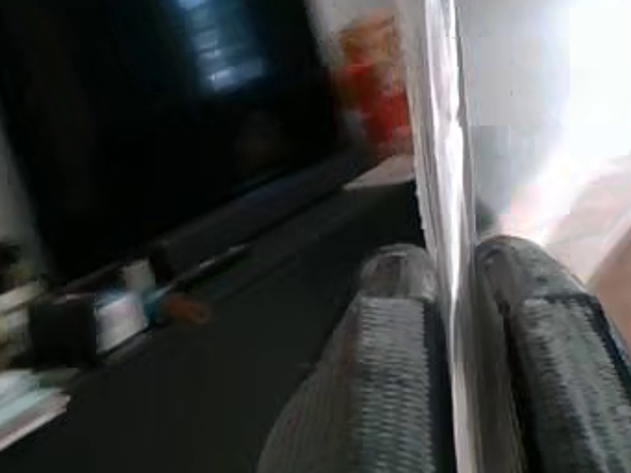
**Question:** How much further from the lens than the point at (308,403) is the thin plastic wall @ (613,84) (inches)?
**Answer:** 2.8

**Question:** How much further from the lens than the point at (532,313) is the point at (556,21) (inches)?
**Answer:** 2.7

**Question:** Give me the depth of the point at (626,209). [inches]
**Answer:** 5.0

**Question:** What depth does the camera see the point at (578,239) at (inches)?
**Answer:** 4.9

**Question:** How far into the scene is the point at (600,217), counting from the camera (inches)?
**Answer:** 5.0

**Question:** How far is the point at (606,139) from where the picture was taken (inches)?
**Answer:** 5.3

